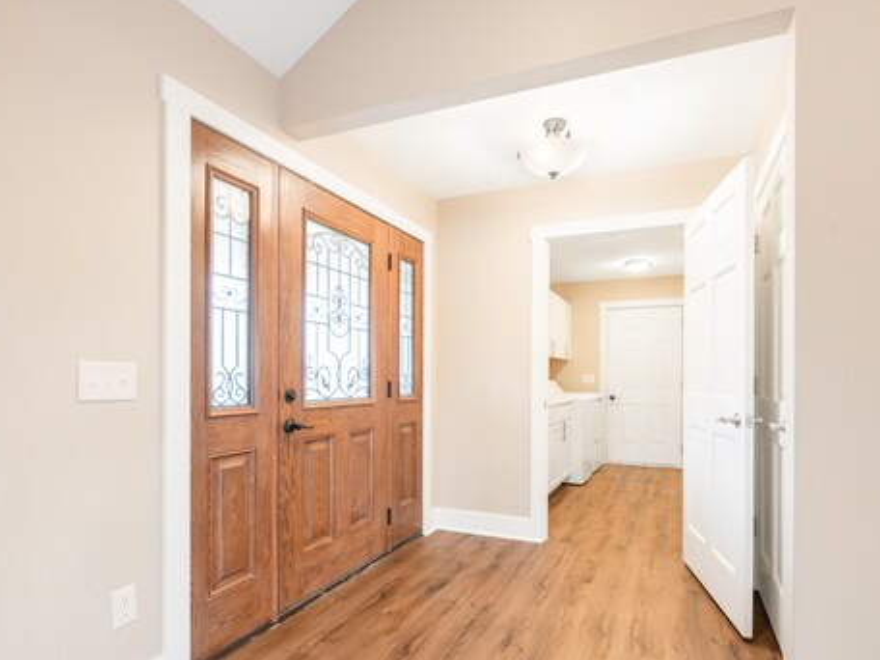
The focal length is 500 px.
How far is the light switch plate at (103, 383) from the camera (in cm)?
160.5
